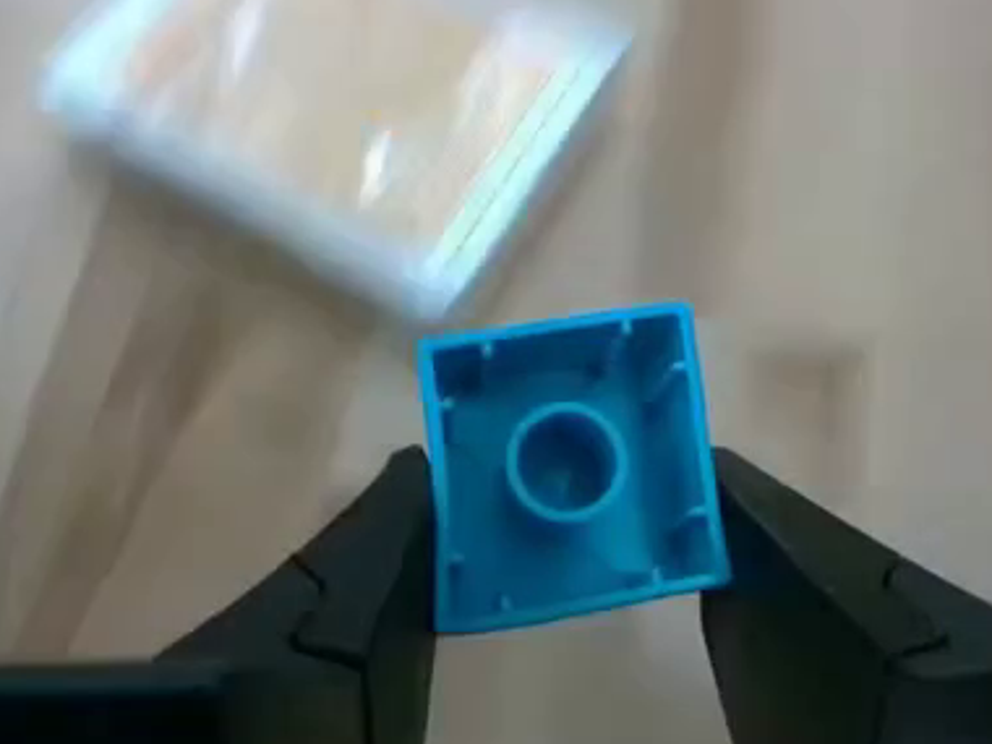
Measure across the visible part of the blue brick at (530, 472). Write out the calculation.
True span ≈ 2.9 cm
Endpoints: (434, 487), (708, 447)
Span in pixels = √((708 - 434)² + (487 - 447)²) = 277 px
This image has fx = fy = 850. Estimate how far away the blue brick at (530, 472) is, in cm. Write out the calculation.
Depth = focal length × true span / span in pixels = 850 × 2.9 / 277 = 8.9 cm
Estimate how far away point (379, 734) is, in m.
0.067
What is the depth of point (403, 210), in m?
0.145
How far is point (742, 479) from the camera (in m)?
0.095
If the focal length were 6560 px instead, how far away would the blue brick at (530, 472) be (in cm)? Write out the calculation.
Depth = focal length × true span / span in pixels = 6560 × 2.9 / 277 = 68.7 cm
